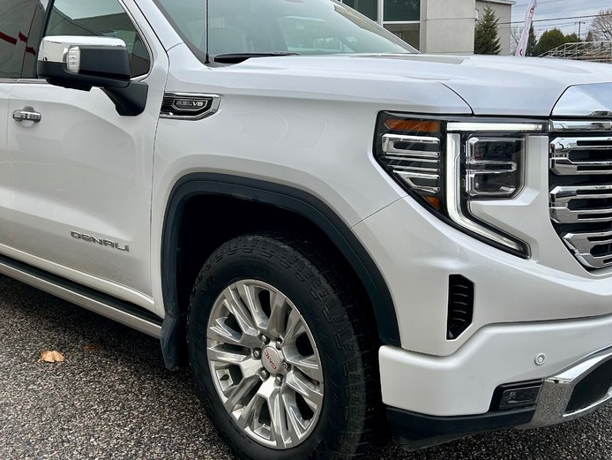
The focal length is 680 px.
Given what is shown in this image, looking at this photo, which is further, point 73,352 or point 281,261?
point 73,352

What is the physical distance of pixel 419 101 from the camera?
1866 millimetres

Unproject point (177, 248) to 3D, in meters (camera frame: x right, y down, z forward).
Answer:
(-0.50, 0.07, 2.62)

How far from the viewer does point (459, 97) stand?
187 centimetres

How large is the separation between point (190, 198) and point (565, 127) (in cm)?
129

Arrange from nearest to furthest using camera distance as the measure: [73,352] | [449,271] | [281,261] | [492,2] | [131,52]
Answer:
[449,271] → [281,261] → [131,52] → [73,352] → [492,2]

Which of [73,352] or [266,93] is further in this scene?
[73,352]

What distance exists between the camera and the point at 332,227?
6.67ft

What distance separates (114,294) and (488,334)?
1766 millimetres

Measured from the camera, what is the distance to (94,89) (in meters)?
2.85

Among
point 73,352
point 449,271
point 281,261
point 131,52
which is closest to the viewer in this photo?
point 449,271

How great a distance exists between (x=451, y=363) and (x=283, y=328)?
63 cm

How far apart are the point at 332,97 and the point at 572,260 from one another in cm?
84

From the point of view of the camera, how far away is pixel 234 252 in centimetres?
237

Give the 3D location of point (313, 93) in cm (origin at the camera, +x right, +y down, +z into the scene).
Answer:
(2, -43, 210)

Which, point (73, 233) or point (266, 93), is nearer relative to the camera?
point (266, 93)

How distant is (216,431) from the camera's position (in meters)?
2.61

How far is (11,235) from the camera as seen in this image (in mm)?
3558

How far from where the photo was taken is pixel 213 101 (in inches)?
93.9

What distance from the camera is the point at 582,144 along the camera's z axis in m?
1.92

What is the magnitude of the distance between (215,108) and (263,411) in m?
1.11

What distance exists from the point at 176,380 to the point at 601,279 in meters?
2.07

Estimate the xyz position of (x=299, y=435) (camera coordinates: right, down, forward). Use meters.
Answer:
(-0.02, 0.69, 2.30)
